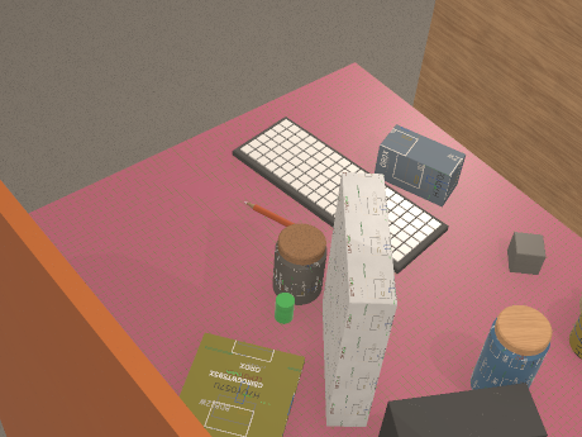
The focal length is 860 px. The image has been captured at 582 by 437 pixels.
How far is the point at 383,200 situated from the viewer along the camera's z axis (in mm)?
1029

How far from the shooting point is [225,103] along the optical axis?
9.057 feet

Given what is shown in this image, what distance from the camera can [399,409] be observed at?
104.0cm

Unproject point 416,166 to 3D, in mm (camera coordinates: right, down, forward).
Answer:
(202, -83, 1377)

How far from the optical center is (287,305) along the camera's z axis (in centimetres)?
119.9

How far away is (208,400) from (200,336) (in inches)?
4.43

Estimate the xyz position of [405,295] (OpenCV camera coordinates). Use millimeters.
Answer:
(171, 115, 1274)

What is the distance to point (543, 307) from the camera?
4.185ft

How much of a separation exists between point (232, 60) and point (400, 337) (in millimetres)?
1865

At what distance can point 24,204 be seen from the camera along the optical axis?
2.412 m

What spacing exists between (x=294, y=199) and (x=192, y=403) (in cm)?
40.8

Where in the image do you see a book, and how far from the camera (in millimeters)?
[243,400], 1123 millimeters

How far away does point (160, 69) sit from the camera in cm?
285.6

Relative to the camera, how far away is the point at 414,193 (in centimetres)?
141.7

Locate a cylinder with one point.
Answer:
(284,308)

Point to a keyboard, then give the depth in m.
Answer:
(318,183), 1.404 m
